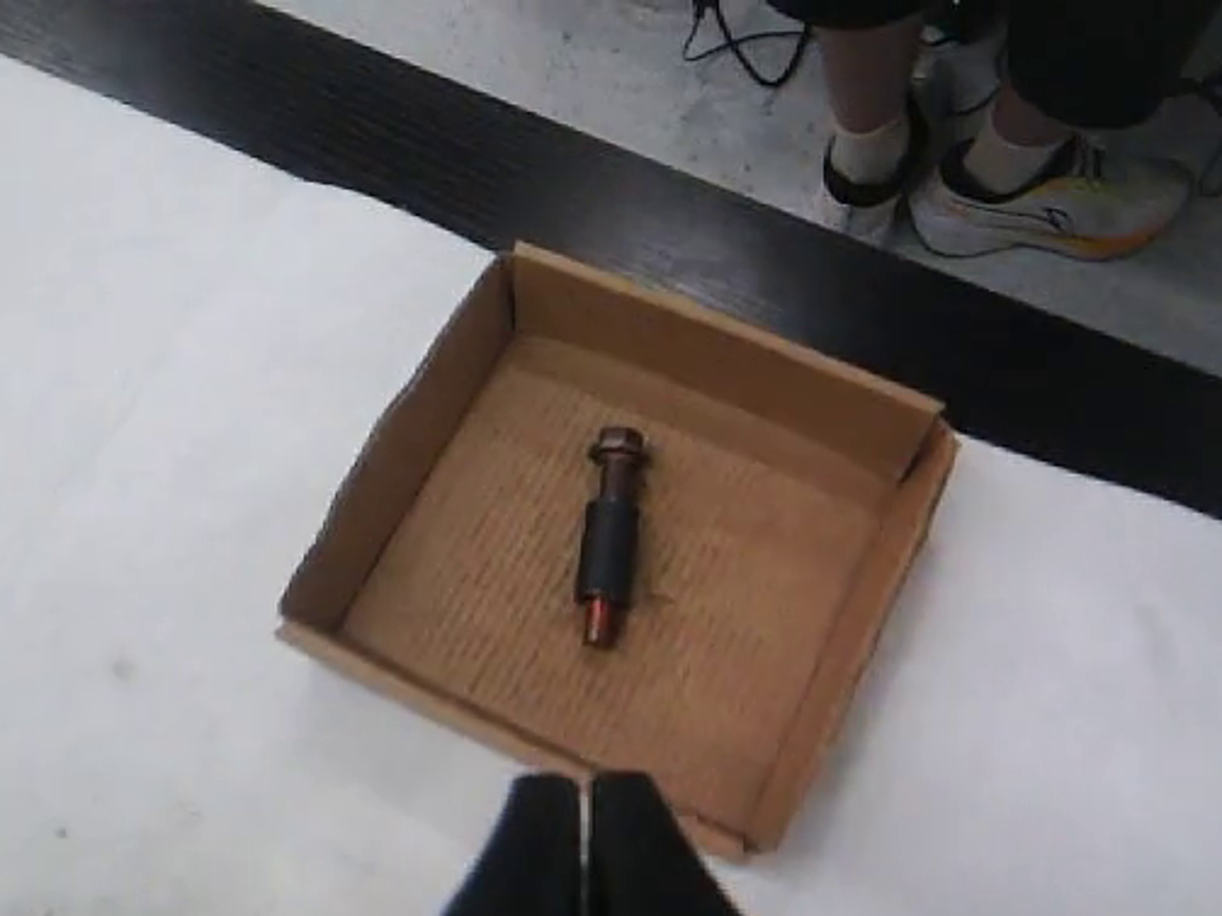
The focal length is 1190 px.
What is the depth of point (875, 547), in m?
0.411
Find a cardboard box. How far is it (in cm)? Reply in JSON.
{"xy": [414, 443], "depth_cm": 40.7}
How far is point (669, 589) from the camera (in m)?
0.412
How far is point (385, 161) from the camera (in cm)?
49.1
